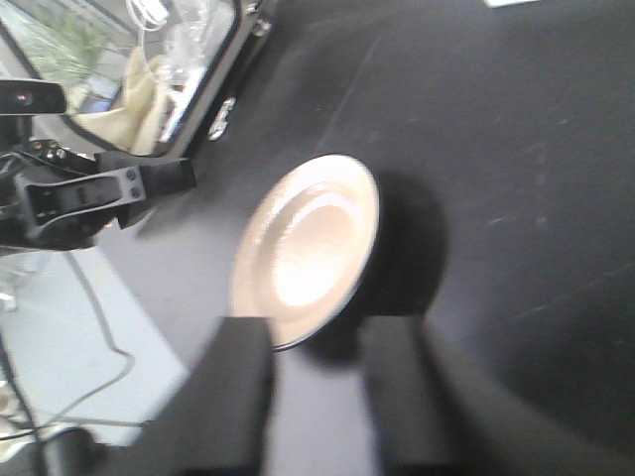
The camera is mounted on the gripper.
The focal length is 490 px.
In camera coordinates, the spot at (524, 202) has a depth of 40.2 cm.
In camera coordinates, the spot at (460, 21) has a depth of 57.5 cm.
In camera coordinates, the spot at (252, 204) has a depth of 70.5 cm.
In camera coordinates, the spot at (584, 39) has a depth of 43.8 cm.
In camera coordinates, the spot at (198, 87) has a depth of 90.9 cm.
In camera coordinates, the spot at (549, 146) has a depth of 41.1 cm.
